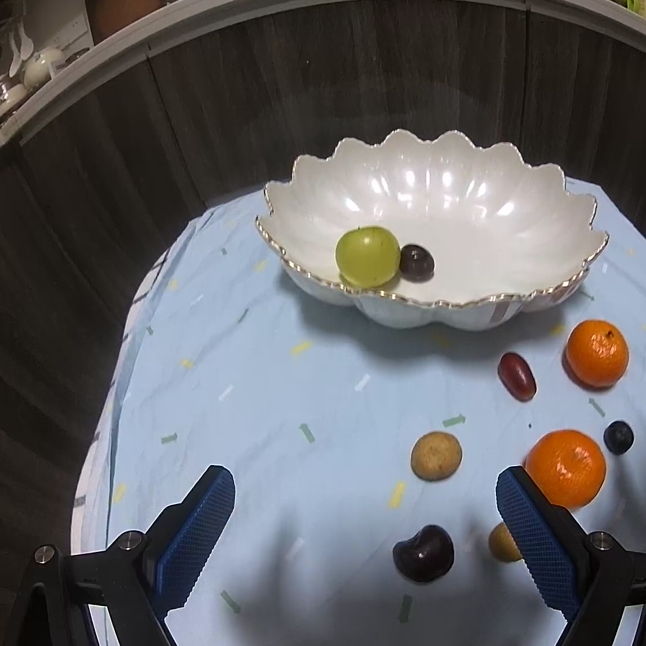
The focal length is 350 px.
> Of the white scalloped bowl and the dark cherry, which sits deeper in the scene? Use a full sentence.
Between the white scalloped bowl and the dark cherry, the object deeper in the scene is the white scalloped bowl.
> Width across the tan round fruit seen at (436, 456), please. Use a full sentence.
Measured across, the tan round fruit seen at (436, 456) comes to 28 mm.
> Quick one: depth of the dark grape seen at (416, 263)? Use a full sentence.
The dark grape seen at (416, 263) lies at roughly 252 mm from the camera.
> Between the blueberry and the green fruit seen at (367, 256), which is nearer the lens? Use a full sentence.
Comparing the green fruit seen at (367, 256) and the blueberry, the smaller distance from the camera belongs to the blueberry.
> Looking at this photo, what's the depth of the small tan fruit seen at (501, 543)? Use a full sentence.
In camera coordinates, the small tan fruit seen at (501, 543) has a depth of 146 mm.
